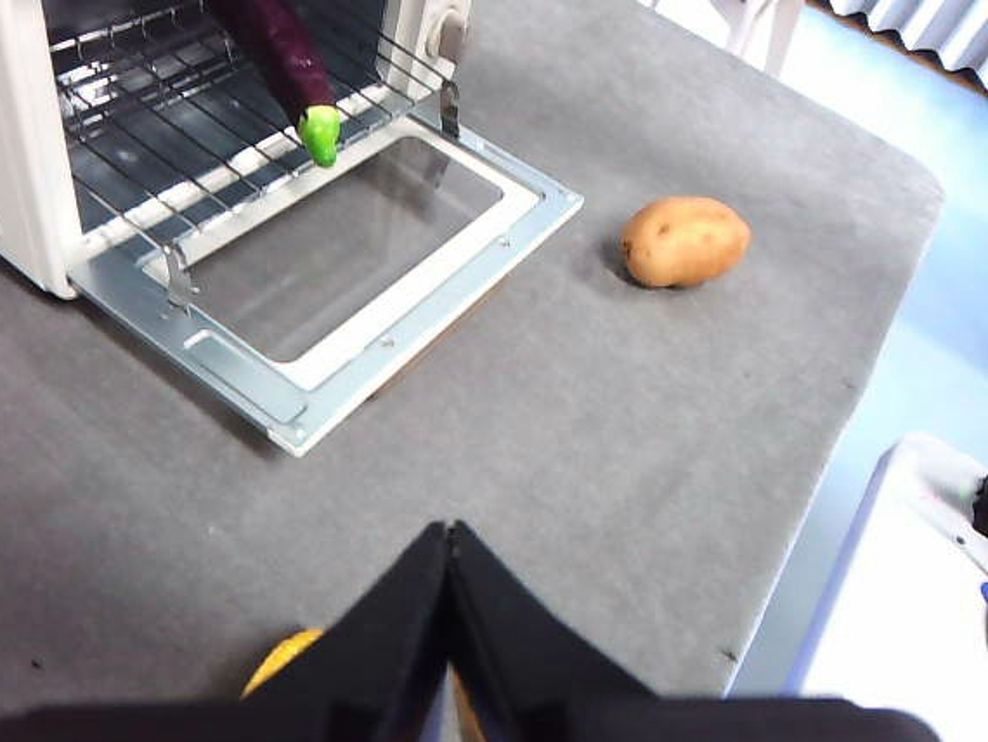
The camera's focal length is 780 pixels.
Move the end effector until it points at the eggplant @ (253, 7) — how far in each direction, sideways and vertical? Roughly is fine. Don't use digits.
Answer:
Eleven centimetres left; twelve centimetres up
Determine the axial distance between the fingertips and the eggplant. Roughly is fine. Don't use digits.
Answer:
Thirty-nine centimetres
